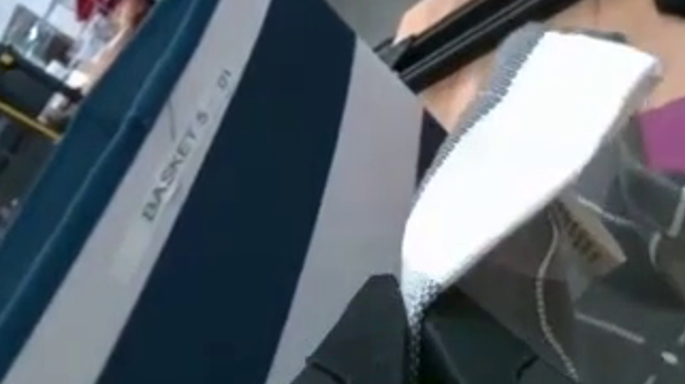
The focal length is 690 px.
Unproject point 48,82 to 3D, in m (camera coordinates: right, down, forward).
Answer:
(-1.085, -0.405, 2.536)

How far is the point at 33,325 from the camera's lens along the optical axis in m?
0.217

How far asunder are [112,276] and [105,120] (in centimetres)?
34.3

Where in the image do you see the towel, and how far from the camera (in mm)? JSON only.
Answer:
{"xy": [417, 301], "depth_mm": 91}

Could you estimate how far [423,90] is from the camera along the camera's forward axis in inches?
27.34

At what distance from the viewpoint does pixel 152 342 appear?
0.810 ft

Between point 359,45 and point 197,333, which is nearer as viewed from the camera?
point 197,333

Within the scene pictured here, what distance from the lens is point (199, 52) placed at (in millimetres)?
299

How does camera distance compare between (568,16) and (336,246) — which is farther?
(568,16)

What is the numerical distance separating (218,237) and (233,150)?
0.041 meters

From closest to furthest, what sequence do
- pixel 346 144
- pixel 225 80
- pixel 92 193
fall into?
pixel 92 193 < pixel 225 80 < pixel 346 144

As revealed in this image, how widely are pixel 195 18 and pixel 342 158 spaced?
0.348 ft

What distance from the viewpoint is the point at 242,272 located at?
0.933 feet

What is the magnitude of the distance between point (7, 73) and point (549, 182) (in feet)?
8.705

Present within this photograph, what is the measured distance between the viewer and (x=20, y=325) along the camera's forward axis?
0.215 metres

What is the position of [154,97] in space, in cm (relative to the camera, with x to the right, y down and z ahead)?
(-7.4, -3.7, 27.1)

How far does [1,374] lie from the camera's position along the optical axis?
208 mm

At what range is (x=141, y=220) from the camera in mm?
254
